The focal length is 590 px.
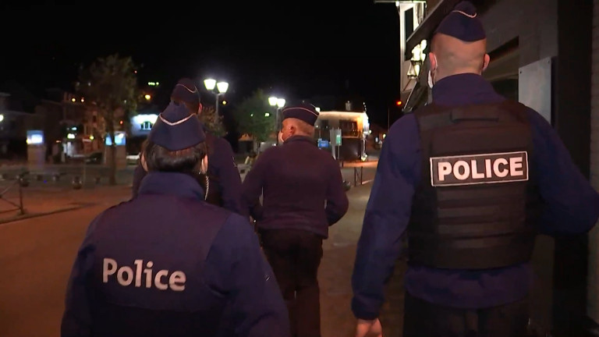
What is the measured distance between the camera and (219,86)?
21.9 meters

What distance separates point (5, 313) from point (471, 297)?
19.9 feet

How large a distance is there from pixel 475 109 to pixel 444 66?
271 mm

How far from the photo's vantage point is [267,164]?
4.56 metres

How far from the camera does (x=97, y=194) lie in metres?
22.7

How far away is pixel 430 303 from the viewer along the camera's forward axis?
7.82ft

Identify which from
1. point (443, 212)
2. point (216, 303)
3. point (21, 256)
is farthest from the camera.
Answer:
point (21, 256)

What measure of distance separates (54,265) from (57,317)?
300cm

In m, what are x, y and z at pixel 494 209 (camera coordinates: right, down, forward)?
(0.77, 0.16, 2.34)

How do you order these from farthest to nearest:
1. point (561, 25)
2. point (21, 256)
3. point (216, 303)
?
point (21, 256) → point (561, 25) → point (216, 303)

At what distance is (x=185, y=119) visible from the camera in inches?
84.8

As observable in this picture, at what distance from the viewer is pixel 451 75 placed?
249 cm

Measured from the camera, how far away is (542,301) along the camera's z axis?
484 centimetres

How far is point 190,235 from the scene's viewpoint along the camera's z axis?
6.16 ft

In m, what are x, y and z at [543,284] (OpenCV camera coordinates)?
(1.98, 0.94, 4.81)

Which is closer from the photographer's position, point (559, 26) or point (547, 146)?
point (547, 146)

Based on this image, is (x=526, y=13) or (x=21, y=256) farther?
(x=21, y=256)

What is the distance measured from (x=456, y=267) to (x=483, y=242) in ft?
0.47

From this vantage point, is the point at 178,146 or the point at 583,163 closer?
the point at 178,146

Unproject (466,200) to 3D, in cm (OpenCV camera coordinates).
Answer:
(66, 12, 234)

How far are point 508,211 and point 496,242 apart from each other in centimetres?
13

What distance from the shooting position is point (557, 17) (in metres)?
4.57

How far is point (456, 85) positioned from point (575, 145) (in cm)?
258
